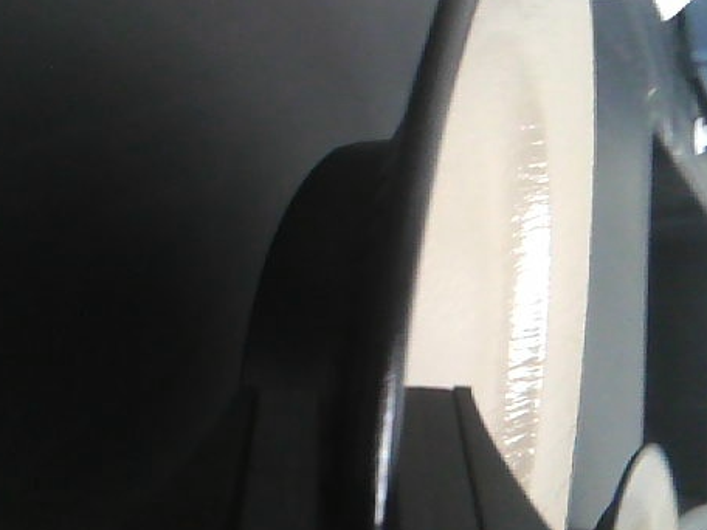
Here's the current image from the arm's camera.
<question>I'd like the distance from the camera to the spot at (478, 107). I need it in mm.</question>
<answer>about 189 millimetres</answer>
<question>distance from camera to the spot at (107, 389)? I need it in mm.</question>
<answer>about 191 millimetres</answer>
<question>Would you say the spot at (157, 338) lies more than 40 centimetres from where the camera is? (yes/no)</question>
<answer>no</answer>
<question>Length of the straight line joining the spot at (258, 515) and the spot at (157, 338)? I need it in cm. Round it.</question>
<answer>about 13 centimetres</answer>
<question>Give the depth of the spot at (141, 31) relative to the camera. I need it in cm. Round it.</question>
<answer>about 20 centimetres</answer>
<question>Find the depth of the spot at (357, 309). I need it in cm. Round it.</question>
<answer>about 9 centimetres</answer>
